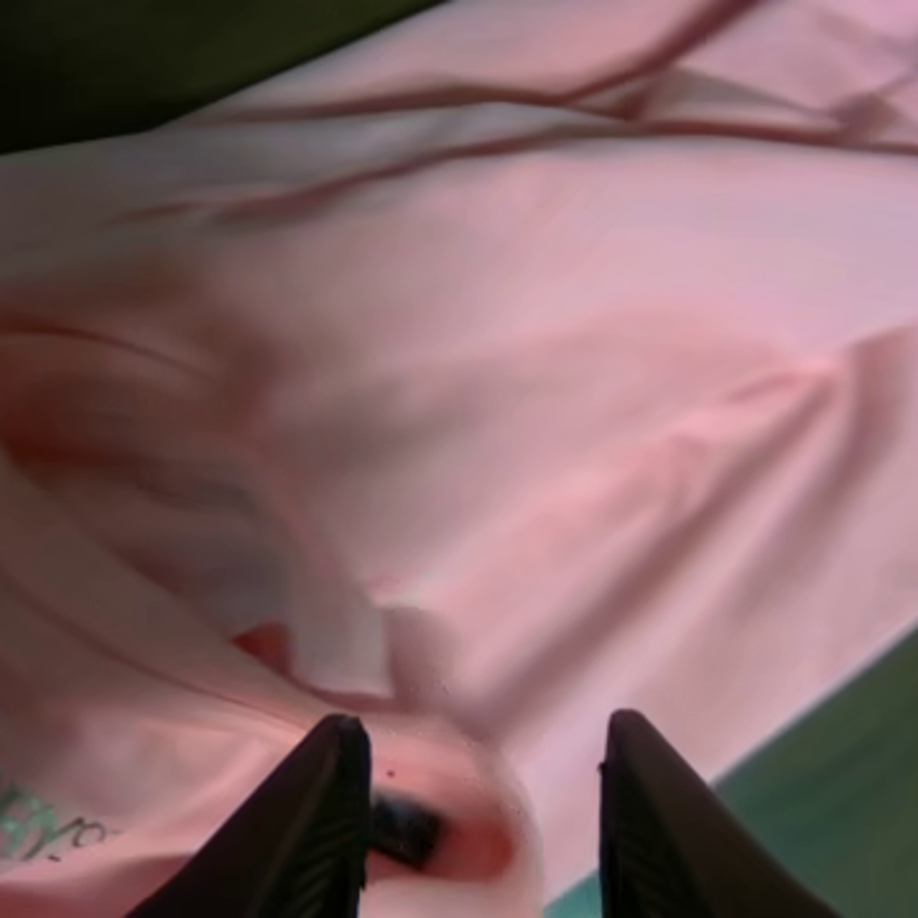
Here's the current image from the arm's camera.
Along where the gripper points, the separation between its tips and the pink cloth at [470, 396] is 0.085 m.
Judging by the wrist camera, the tool tip reaches alignment with the pink cloth by moving up.
The horizontal offset in the image from the tool tip to the pink cloth is 0.001 m to the right.
